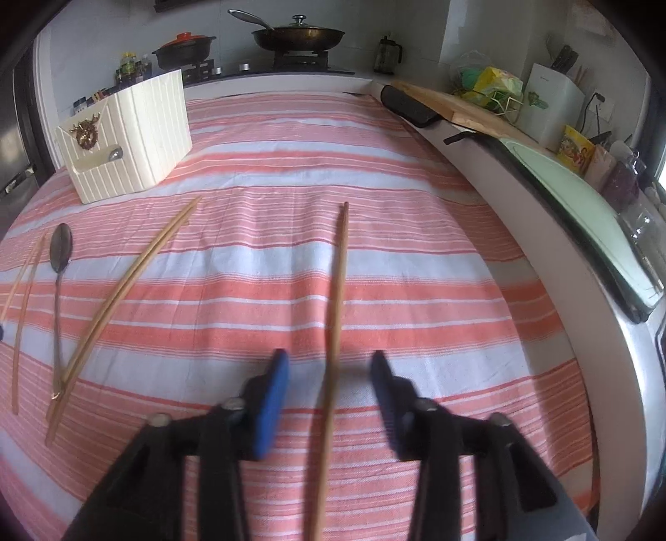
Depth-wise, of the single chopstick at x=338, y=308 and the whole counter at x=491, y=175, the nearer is the single chopstick.
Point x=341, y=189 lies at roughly 22.2 cm from the camera.
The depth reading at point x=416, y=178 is 25.3 cm.
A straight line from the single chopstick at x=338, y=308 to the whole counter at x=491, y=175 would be 21.4 cm long.
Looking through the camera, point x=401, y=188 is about 23.3 cm away.
